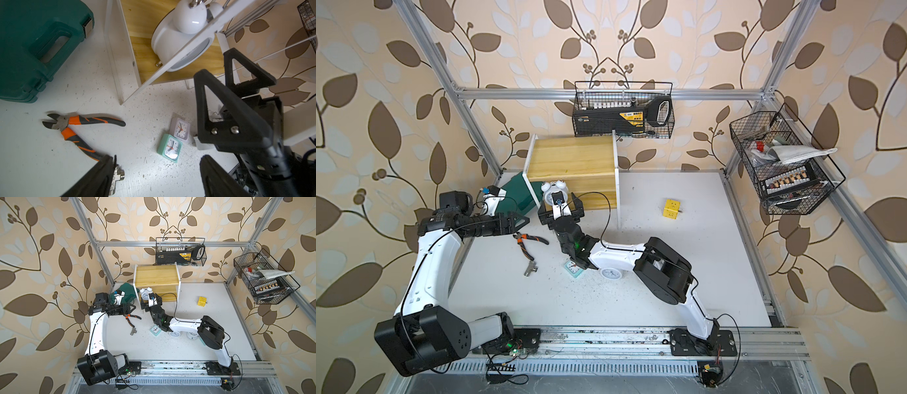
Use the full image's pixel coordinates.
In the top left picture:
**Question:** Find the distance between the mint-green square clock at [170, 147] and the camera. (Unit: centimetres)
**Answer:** The camera is separated from the mint-green square clock at [170, 147] by 31.7 centimetres.

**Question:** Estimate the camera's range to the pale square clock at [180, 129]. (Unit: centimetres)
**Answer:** The z-distance from the camera to the pale square clock at [180, 129] is 35.9 centimetres.

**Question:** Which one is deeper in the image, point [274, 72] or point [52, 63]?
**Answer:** Comparing point [274, 72] and point [52, 63], the more distant object is point [274, 72].

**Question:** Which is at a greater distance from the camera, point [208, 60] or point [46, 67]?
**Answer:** Out of point [208, 60] and point [46, 67], the one further from the camera is point [208, 60].

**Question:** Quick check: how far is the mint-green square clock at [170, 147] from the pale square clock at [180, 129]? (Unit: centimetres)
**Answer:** A string stretched from the mint-green square clock at [170, 147] to the pale square clock at [180, 129] would measure 6.9 centimetres.

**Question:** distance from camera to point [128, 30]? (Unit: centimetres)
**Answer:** The range from the camera to point [128, 30] is 17.7 centimetres.

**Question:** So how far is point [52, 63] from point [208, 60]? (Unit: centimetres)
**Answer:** The actual distance between point [52, 63] and point [208, 60] is close to 34.2 centimetres.

